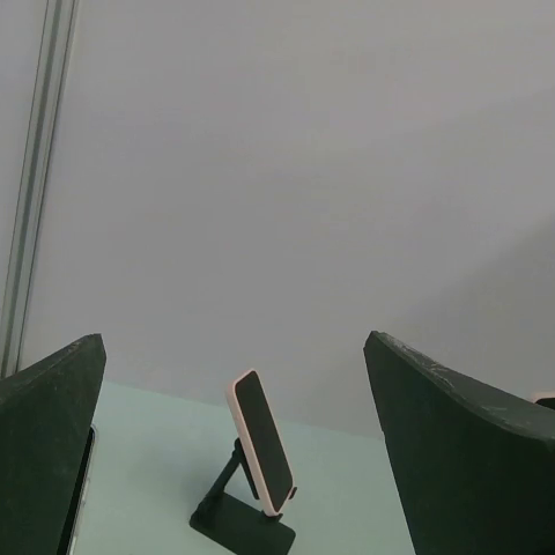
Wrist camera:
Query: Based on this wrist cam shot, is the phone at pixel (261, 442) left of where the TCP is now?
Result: Nope
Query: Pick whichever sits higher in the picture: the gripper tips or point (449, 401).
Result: The gripper tips are higher in the picture.
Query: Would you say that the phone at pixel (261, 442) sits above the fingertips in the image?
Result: Nope.
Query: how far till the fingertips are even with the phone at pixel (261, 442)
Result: Something like 9.8 centimeters.
